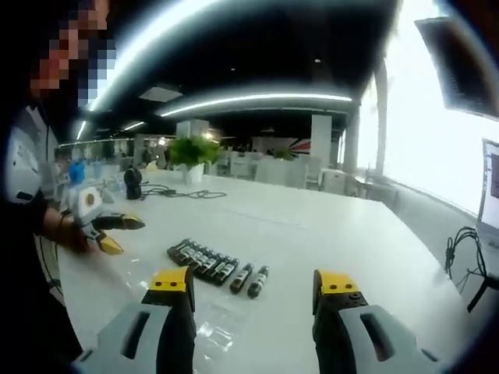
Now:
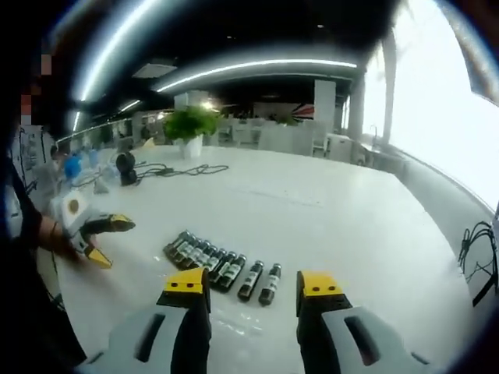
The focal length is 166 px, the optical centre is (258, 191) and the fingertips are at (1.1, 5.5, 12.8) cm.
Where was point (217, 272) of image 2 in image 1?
[214, 269]
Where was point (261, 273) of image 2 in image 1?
[251, 272]
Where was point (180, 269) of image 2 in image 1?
[181, 266]
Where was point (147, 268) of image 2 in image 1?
[150, 264]
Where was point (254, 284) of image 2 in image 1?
[244, 279]
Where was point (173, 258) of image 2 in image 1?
[176, 257]
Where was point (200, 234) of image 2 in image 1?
[200, 242]
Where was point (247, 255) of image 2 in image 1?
[239, 260]
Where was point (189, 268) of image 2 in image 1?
[187, 265]
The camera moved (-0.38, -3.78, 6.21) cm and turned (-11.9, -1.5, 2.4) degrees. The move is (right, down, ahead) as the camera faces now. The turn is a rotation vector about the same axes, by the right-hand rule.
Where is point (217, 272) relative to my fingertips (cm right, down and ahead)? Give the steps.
Match in image 1: (214, 269)
Lens distortion: noticeable, but triangulation still works here
Corrected for the turn = (214, 269) rotated by (11.9, 1.5, -2.4) degrees = (224, 231)
Shift in y = 231 - 272 = -41 px
Pixels from centre = 231 - 191 = 40 px
Depth = (focal length · move down - pixels from centre · move ahead) / shift = (166 · (-3.78) - 40 · 6.21) / (-41) = (-627.48 - 248.4) / (-41) = -875.88 / (-41) = 21.4 cm
Right of the camera ≈ -5.8 cm
Down from the camera ≈ 11.7 cm
Offset = (right, down, depth) - fingertips = (-5.8, 11.7, 21.4) - (1.1, 5.5, 12.8) = (-6.9, 6.2, 8.6) cm
Is that point where the fingertips would close? no
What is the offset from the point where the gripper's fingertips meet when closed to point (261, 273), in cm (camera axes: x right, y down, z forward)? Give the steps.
Match in image 1: (251, 272)
Lens distortion: small
Corrected for the turn = (251, 272) rotated by (11.9, 1.5, -2.4) degrees = (258, 233)
Shift in y = 233 - 273 = -40 px
Pixels from centre = 233 - 191 = 42 px
Depth = (focal length · move down - pixels from centre · move ahead) / shift = (166 · (-3.78) - 42 · 6.21) / (-40) = (-627.48 - 260.82) / (-40) = -888.3 / (-40) = 22.2 cm
Right of the camera ≈ 0.5 cm
Down from the camera ≈ 12.0 cm
Offset = (right, down, depth) - fingertips = (0.5, 12.0, 22.2) - (1.1, 5.5, 12.8) = (-0.6, 6.5, 9.4) cm
Is that point where the fingertips would close? no
